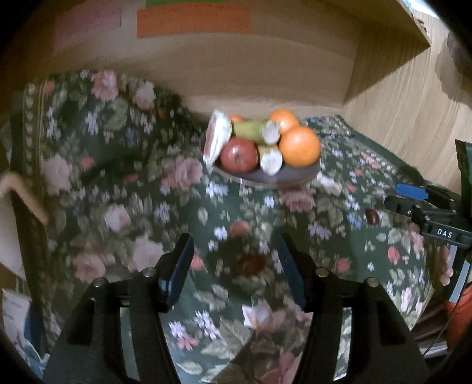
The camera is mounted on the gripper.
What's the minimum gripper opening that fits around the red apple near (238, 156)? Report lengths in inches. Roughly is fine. 2 inches, roughly.
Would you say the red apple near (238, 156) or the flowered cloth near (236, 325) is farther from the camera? Probably the red apple.
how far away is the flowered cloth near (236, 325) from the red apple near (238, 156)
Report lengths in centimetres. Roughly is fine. Roughly 19 centimetres in a straight line.
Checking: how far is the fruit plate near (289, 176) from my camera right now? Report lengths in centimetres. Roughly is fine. Around 25 centimetres.
